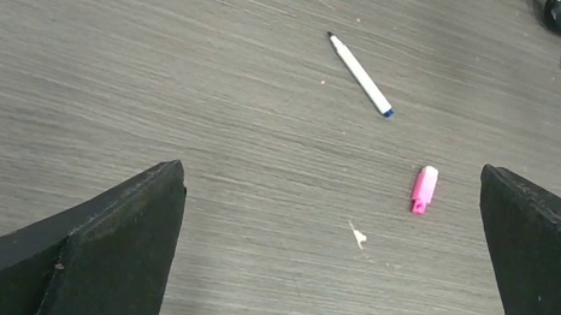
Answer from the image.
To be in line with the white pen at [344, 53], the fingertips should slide 7 mm to the right.
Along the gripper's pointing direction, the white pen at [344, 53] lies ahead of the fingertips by 242 mm.
